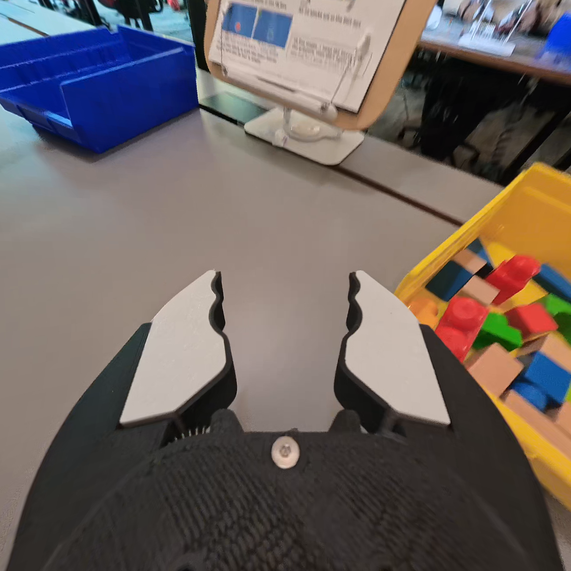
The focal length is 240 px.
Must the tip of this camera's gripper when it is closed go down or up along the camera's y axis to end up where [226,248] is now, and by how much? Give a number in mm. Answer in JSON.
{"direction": "up", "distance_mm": 42}

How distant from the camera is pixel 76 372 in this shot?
223mm

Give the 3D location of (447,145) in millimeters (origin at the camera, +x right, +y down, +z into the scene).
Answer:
(1057, -917, 1567)

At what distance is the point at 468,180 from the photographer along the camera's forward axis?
1.505ft

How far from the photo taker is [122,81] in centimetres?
39.0

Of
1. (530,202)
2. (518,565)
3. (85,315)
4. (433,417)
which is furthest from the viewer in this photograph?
(530,202)

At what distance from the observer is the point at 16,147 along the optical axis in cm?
41.4

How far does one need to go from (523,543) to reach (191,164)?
0.506 m

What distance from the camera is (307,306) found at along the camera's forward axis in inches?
11.08

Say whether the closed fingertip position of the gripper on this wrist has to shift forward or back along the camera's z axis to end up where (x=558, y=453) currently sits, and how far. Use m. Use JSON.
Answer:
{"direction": "forward", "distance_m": 0.025}

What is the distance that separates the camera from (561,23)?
111.0cm

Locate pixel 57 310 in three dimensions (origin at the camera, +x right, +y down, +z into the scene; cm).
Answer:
(-24.3, 2.7, 25.5)

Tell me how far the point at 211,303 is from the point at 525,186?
425mm

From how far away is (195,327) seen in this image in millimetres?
87

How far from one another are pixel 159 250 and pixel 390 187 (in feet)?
1.288

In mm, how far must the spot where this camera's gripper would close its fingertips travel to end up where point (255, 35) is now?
441

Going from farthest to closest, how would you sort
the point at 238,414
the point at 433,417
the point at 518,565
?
1. the point at 238,414
2. the point at 433,417
3. the point at 518,565

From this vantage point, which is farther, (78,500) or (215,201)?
(215,201)

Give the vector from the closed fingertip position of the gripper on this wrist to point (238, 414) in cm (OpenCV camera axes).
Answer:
(-4.2, 12.2, 6.9)

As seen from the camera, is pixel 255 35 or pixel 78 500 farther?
pixel 255 35

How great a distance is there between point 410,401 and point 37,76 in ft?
2.451

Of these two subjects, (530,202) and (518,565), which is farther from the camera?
(530,202)

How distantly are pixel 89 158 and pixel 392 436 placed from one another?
22.32 inches

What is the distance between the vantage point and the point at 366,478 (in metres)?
0.046

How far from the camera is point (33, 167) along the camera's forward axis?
0.386 m

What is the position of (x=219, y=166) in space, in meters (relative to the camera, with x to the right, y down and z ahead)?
(-0.118, -0.212, 0.427)

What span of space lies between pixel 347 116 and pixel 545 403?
1.318ft
